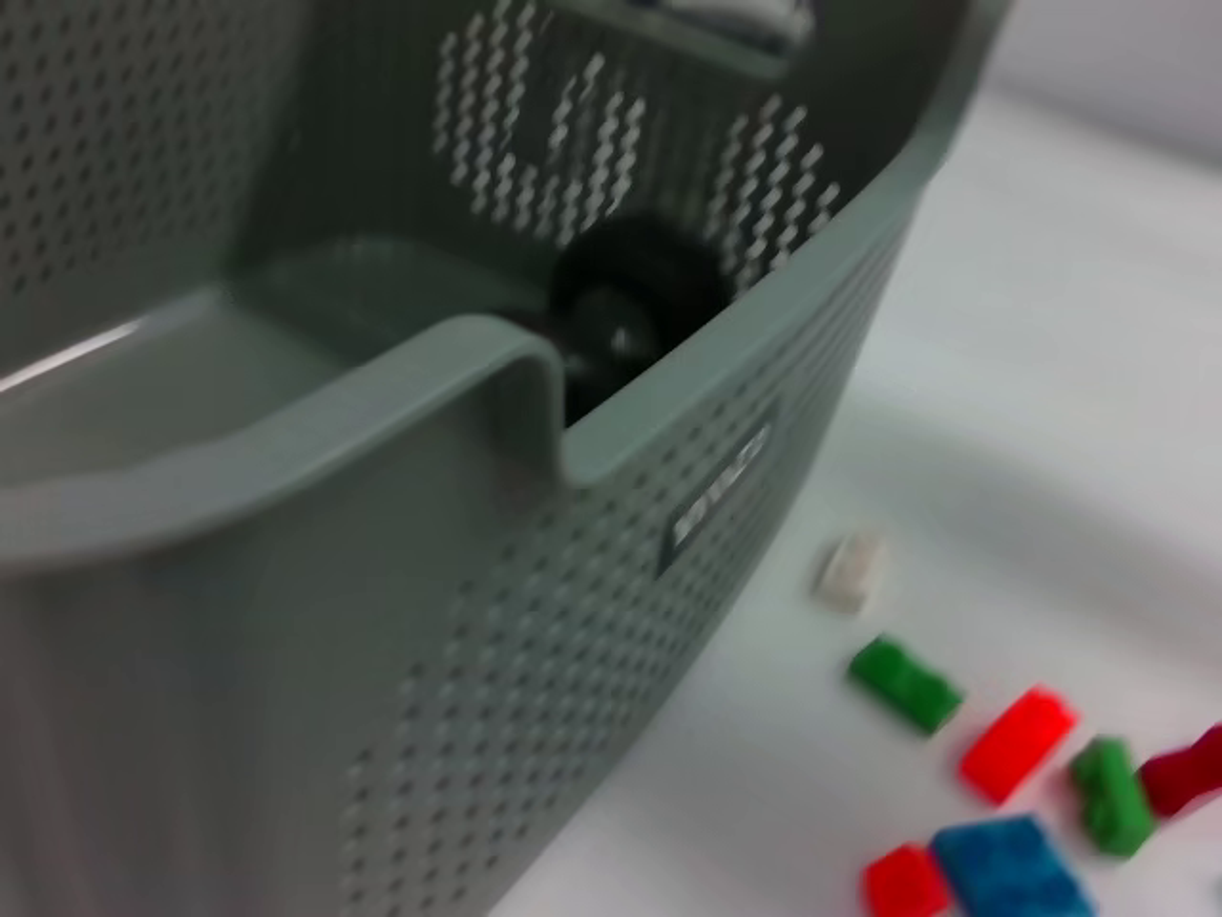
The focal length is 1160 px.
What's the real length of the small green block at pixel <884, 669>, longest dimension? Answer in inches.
approx. 1.2 inches
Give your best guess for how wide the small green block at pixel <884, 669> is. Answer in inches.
approx. 0.6 inches
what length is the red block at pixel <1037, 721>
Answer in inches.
approx. 1.4 inches
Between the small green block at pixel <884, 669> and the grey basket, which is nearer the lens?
the grey basket
